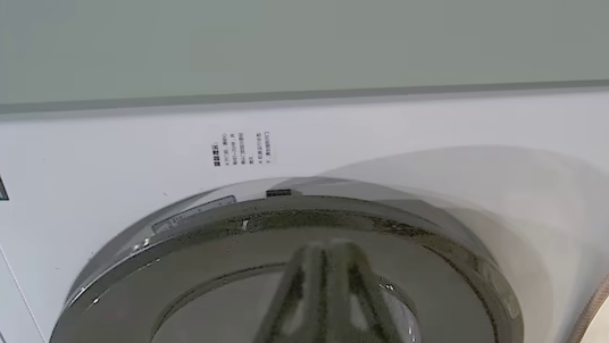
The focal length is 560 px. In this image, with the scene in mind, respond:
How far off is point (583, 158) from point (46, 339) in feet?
1.715

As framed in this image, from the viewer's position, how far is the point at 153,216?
0.461 m

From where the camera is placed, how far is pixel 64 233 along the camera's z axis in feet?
1.507

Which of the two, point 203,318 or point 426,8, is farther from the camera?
point 203,318

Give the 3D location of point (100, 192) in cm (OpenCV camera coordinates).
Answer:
(-15.8, 1.7, 44.0)

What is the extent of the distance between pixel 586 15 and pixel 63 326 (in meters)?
0.484

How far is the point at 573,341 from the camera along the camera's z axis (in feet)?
1.963

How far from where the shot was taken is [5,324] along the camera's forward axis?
1.691 feet

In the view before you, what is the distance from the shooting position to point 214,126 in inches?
16.42

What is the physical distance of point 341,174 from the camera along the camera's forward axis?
0.455m

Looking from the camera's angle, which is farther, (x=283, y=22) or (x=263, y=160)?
(x=263, y=160)

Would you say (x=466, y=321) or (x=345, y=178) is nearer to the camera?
(x=345, y=178)

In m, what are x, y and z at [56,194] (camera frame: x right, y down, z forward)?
(-0.191, 0.019, 0.437)

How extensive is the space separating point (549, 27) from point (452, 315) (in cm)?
27.2

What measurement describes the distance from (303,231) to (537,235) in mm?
238

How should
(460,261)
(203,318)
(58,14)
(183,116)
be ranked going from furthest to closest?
(203,318)
(460,261)
(183,116)
(58,14)

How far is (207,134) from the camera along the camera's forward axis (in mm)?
421

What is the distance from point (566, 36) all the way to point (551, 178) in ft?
0.435

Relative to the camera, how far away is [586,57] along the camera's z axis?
1.367 ft

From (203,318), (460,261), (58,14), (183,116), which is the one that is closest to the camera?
(58,14)

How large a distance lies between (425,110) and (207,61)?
16.8 centimetres

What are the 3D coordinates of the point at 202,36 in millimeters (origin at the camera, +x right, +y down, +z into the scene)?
(-68, -90, 380)

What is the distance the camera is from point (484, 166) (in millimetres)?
464
